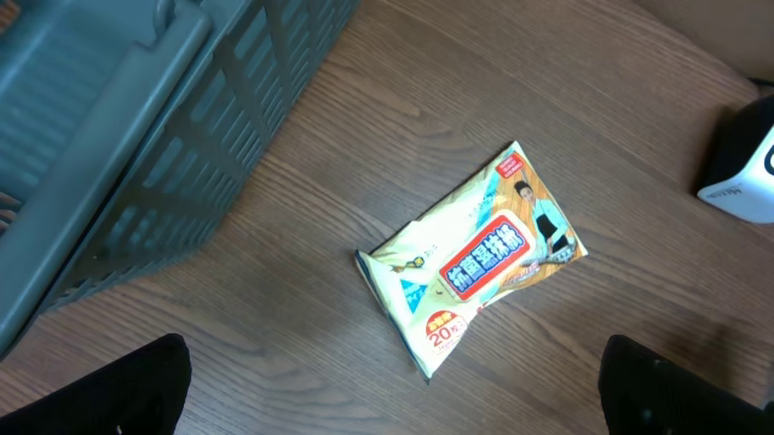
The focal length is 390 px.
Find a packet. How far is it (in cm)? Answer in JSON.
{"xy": [487, 243], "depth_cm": 36.8}
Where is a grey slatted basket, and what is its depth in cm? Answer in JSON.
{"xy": [127, 163], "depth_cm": 14.2}
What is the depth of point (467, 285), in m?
0.359
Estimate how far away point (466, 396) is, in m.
0.391
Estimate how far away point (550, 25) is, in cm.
43.7
